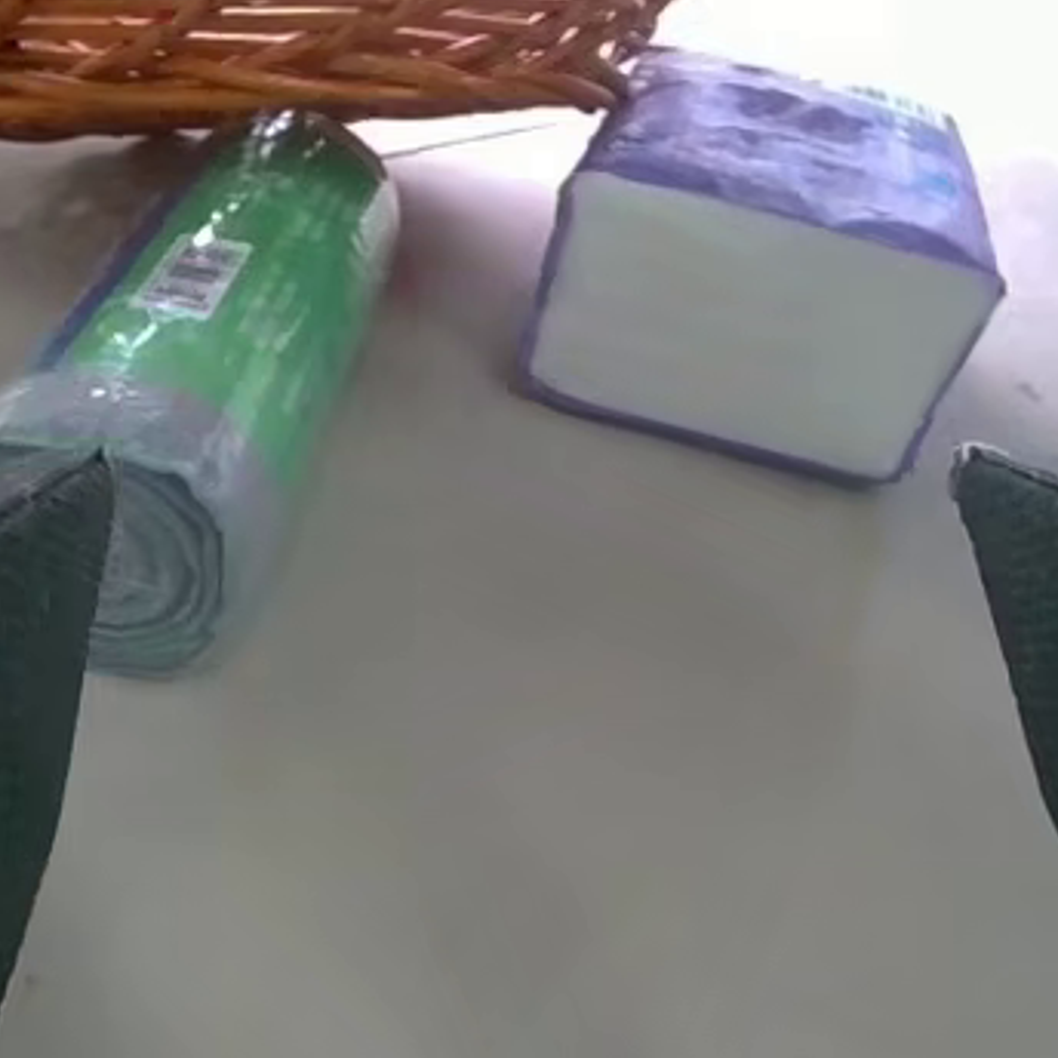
[request] What is the position of the pack expressed in the camera frame? Axes: x right, y up, z forward. Answer in centimetres.
[reply] (6.9, 3.2, 24.2)
[request] Using the camera axes x right, y up, z forward, what are the x, y, z coordinates of the roll in centimetres?
[reply] (-3.5, 0.8, 18.3)
